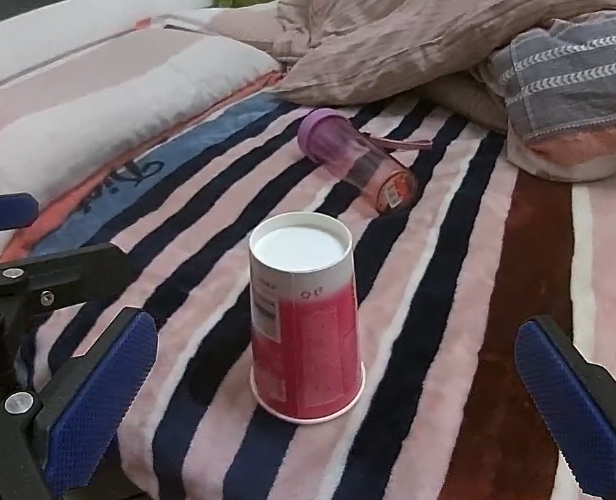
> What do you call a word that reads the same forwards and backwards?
A palindrome
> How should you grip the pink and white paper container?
Close the jaws gently around its sides so the paper wall doesn't get crushed.
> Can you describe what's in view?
A pink and white paper container stands upright on a striped blanket between my gripper's jaws, with a purple bottle lying behind it and bedding around them.
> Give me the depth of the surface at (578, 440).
Around 74 mm
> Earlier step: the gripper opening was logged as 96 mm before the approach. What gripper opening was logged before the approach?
96 mm
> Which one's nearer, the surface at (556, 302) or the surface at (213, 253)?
The surface at (556, 302)
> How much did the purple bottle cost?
I can't tell the bottle's price from a photo.
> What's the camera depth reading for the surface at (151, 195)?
Around 489 mm
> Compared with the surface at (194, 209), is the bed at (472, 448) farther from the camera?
No
